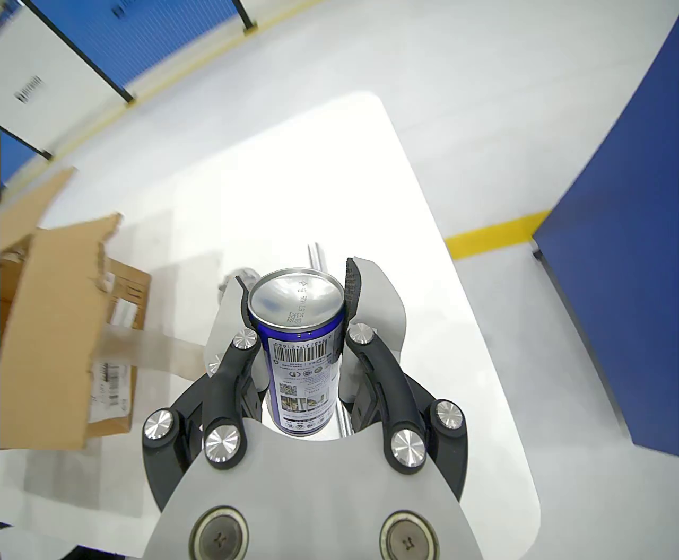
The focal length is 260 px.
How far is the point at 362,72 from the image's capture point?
1412 mm

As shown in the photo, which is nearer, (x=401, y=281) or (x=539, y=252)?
(x=401, y=281)

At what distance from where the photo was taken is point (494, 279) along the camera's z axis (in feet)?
2.759

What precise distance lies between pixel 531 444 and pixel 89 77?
3862mm

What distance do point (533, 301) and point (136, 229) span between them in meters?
1.082

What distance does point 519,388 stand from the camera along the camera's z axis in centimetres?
71.8

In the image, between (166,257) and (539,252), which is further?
(539,252)

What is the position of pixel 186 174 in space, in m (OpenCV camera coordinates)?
(-0.262, -0.202, 0.485)

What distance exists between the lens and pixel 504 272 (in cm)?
83.7

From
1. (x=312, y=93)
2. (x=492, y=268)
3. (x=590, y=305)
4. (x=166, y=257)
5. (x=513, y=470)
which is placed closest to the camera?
(x=513, y=470)

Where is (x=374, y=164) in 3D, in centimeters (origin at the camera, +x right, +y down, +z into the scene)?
(6.9, -15.5, 34.0)

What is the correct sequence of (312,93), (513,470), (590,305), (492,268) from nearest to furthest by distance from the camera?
1. (513,470)
2. (590,305)
3. (492,268)
4. (312,93)

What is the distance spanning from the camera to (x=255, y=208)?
1.285ft

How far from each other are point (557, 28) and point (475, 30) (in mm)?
400

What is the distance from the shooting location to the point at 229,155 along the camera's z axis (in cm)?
45.9

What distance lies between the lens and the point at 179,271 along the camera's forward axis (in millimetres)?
404

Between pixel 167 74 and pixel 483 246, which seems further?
pixel 167 74

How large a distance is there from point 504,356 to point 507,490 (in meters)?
0.699

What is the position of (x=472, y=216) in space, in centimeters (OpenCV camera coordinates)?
(56.1, -23.6, 93.1)

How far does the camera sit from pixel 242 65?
1.890 metres

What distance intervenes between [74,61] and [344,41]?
237.0cm

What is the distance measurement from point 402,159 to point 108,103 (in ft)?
11.236

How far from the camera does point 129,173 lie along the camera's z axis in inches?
76.66
